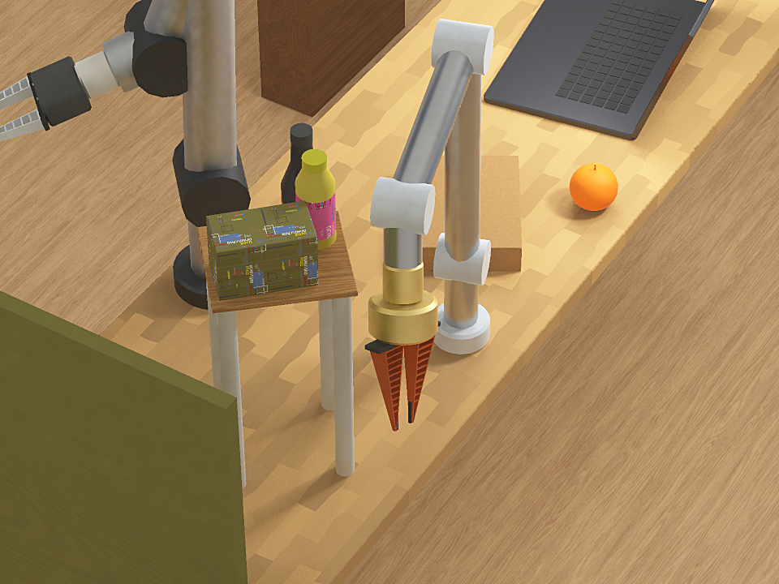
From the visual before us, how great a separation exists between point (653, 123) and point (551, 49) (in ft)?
0.71

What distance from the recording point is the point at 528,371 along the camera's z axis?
15.114ft

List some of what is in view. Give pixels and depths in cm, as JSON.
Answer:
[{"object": "bottle", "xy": [318, 195], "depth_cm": 306.1}]

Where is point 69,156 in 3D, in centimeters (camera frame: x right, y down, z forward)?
(-62.3, -26.5, 505.0)

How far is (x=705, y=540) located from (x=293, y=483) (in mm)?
1237

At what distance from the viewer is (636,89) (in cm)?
383.7

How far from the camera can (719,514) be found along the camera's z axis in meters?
4.36

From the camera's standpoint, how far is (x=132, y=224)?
16.081 ft

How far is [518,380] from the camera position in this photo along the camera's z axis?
4592 mm

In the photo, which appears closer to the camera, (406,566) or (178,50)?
(178,50)

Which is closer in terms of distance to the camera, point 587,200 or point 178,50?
point 178,50

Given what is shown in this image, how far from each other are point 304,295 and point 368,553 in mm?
1307

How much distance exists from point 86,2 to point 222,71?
221.8 centimetres

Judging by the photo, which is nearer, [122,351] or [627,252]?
[122,351]

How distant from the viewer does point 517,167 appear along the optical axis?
12.000ft

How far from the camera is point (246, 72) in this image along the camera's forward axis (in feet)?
17.20

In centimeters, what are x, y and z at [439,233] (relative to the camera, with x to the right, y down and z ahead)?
(6.8, -8.1, 355.5)

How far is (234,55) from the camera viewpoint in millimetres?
3273
